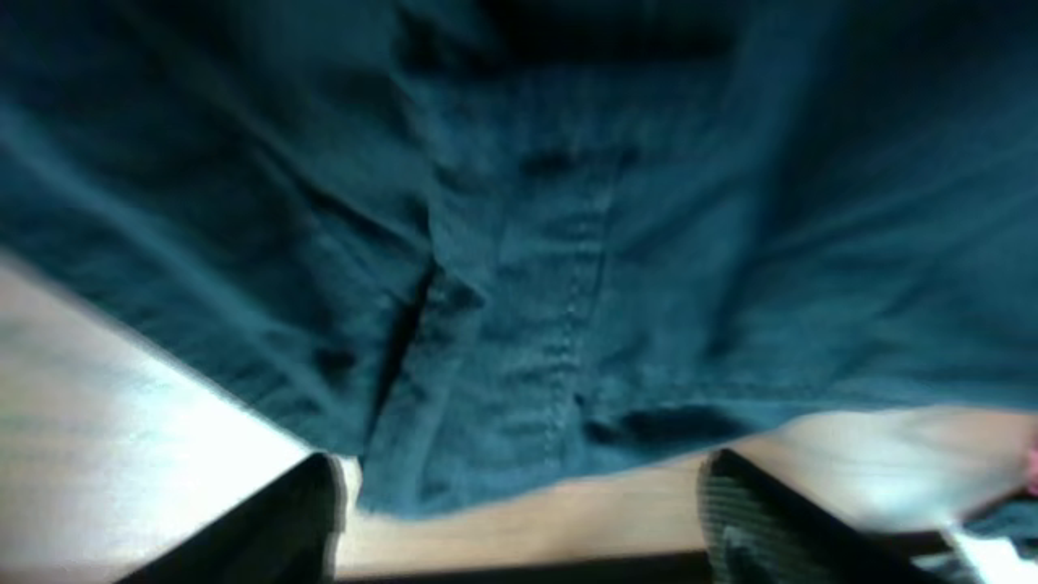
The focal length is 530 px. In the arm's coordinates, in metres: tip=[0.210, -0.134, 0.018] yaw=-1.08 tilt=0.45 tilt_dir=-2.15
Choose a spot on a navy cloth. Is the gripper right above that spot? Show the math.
Navy cloth: pixel (542, 240)
Going straight down, the gripper lands at: (486, 339)
Offset right in the image: about 0.012 m
Offset up in the image: about 0.024 m
Image right, in the arm's axes = (cos(yaw), sin(yaw)) = (cos(-1.08), sin(-1.08)) = (0.471, -0.882)
Image up, in the arm's axes = (-sin(yaw), cos(yaw)) = (0.882, 0.471)
Move = offset right * image right + offset up * image up = 0.012 * (0.471, -0.882) + 0.024 * (0.882, 0.471) = (0.027, 0.001) m
New position = tip + move = (0.210, -0.134) + (0.027, 0.001) = (0.237, -0.133) m
Length of the move = sqrt(0.027^2 + 0.001^2) = 0.027 m
Lined up (within 0.02 m)? 0.027 >= 0.02, so no
